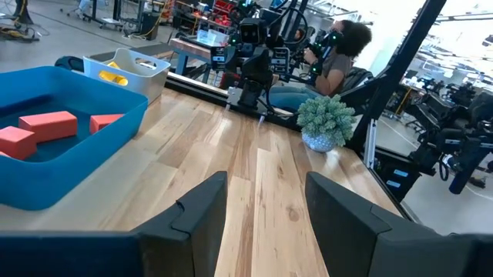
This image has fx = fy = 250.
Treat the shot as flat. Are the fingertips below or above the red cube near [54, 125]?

below

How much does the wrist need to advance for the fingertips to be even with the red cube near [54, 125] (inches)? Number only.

9.5

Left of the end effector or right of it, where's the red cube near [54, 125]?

left

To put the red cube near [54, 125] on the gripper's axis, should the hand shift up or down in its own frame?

down

